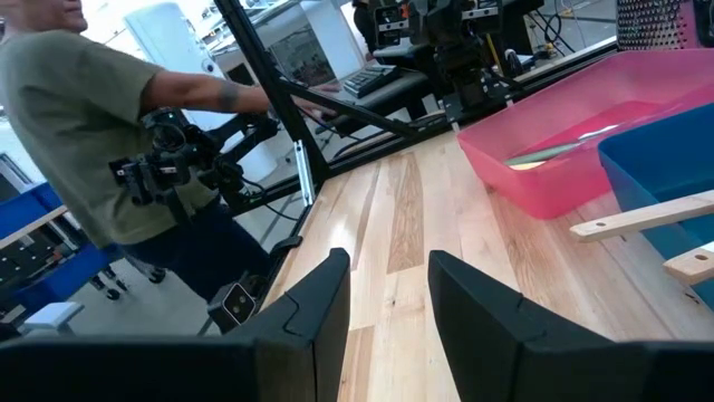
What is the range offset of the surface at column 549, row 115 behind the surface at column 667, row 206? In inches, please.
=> 11.3 in
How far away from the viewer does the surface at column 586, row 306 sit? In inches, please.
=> 10.7 in
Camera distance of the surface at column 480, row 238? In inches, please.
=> 15.7 in
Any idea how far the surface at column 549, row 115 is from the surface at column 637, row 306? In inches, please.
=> 12.8 in
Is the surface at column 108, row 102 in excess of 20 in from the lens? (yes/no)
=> yes
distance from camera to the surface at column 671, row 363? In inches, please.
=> 1.4 in
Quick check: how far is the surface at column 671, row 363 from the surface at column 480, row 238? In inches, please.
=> 15.0 in
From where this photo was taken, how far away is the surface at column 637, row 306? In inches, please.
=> 10.0 in
